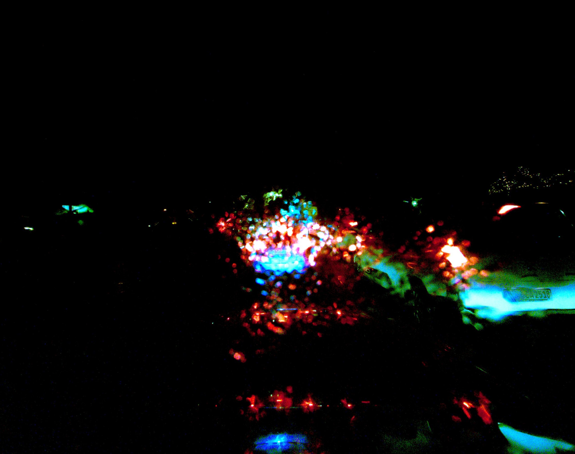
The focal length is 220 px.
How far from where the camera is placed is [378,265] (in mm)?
4643

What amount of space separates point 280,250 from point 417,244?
3295 mm

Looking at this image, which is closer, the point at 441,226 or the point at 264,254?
the point at 441,226

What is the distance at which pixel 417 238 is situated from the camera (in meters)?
3.20

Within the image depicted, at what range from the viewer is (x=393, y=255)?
397 cm

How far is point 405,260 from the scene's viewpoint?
11.5 ft

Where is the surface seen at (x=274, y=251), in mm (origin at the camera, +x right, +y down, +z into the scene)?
(-436, 670, 5692)

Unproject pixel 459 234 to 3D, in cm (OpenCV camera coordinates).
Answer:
(212, 11, 272)

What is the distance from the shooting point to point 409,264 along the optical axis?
3.42 metres

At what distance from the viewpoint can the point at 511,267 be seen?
2.56 meters

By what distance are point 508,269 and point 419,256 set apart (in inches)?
36.5

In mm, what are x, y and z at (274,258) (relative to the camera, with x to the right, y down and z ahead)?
(-461, 859, 5702)

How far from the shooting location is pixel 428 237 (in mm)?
2966

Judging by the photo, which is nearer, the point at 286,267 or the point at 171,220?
the point at 286,267

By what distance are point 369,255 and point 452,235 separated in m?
2.60

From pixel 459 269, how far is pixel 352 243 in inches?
284

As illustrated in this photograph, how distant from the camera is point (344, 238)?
32.4ft

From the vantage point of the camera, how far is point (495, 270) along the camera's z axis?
258cm

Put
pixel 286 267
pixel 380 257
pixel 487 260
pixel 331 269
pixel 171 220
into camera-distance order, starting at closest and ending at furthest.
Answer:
pixel 487 260, pixel 380 257, pixel 286 267, pixel 331 269, pixel 171 220

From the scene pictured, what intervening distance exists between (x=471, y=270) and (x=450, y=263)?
0.24 m

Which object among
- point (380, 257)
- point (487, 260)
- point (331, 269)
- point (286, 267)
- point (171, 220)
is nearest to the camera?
point (487, 260)

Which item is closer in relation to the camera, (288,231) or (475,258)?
(475,258)

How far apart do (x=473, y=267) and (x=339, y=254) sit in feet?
24.1
